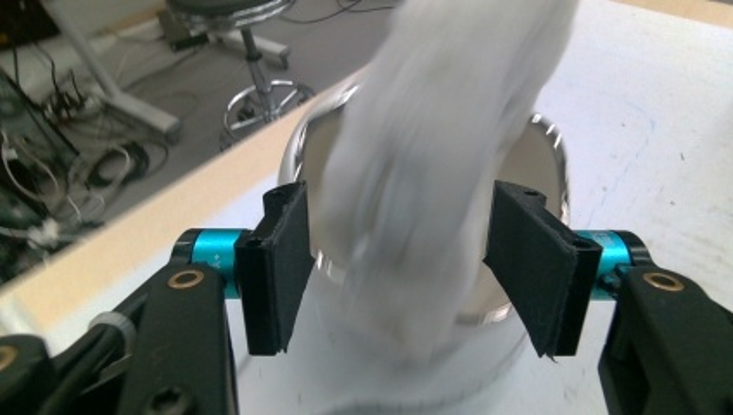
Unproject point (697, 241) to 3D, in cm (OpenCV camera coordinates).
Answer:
(21.0, 2.1, 23.7)

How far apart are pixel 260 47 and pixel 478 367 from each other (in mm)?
1686

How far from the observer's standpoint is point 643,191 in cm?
26.4

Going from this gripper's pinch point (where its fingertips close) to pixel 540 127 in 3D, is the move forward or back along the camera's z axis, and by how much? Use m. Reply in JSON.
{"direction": "forward", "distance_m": 0.064}

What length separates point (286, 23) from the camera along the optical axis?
1.830 m

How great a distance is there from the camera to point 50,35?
1.926m

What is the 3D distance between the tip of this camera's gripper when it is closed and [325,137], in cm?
6.5

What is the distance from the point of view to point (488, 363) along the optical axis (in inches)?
7.37

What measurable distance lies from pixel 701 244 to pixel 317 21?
1.902m

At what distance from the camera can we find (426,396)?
180mm

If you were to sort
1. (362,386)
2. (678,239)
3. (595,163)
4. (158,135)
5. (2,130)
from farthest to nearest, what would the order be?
(158,135)
(2,130)
(595,163)
(678,239)
(362,386)

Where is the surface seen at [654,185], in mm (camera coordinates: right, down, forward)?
(206, -16, 267)

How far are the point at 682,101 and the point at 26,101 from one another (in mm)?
1553

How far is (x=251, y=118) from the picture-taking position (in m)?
1.232

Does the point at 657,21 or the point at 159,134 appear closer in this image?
the point at 657,21

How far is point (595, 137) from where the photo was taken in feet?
0.992

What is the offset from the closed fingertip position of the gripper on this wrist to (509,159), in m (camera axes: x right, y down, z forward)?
(0.064, -0.032, 0.081)

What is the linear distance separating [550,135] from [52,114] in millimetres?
1838

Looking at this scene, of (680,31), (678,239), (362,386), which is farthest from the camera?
(680,31)

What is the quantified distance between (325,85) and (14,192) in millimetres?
1032

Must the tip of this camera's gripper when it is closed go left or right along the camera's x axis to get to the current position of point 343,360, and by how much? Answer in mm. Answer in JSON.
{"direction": "left", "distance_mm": 22}

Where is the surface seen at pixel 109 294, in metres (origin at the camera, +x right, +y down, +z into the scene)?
(-0.166, 0.056, 0.241)

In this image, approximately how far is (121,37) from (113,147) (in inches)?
37.31

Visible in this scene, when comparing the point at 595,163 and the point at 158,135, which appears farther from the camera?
the point at 158,135

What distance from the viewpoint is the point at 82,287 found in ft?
0.837

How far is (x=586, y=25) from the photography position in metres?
0.417

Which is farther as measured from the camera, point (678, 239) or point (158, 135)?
point (158, 135)
